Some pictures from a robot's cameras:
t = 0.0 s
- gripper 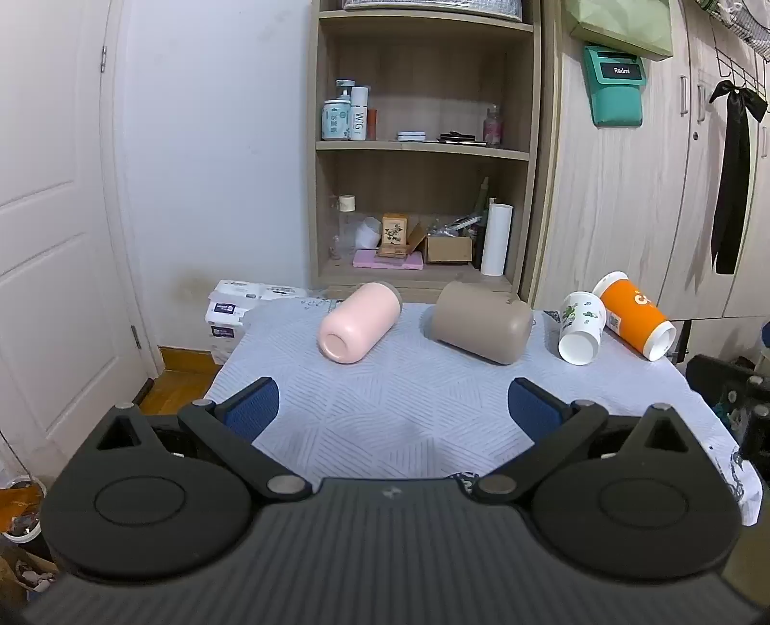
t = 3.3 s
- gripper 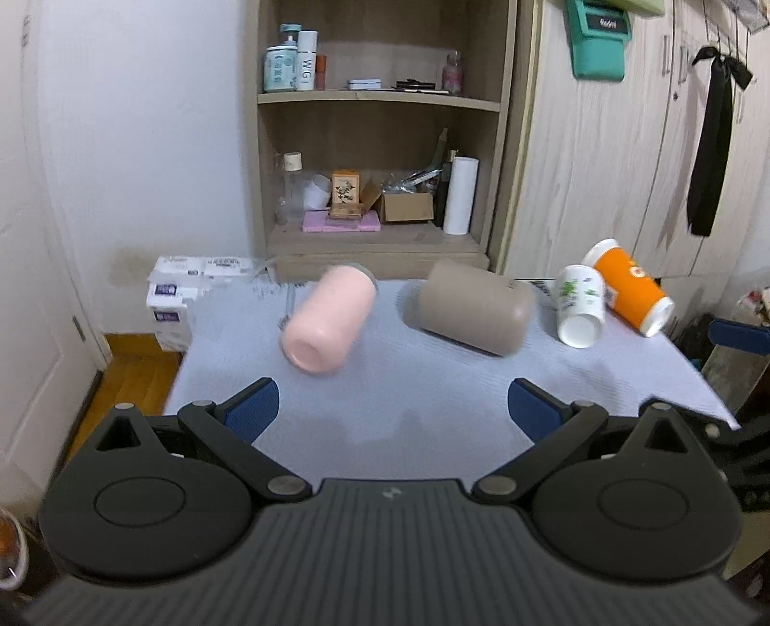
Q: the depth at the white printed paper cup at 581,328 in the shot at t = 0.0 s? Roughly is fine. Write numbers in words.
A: three hundred eighty-two millimetres
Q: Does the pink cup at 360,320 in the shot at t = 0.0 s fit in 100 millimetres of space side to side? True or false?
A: true
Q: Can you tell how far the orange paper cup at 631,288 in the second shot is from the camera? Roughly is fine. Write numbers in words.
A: three hundred ninety-three millimetres
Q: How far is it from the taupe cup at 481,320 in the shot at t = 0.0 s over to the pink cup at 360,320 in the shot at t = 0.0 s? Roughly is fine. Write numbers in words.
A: one hundred thirty-one millimetres
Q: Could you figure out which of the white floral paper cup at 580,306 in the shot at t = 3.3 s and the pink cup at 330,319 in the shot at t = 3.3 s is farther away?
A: the white floral paper cup
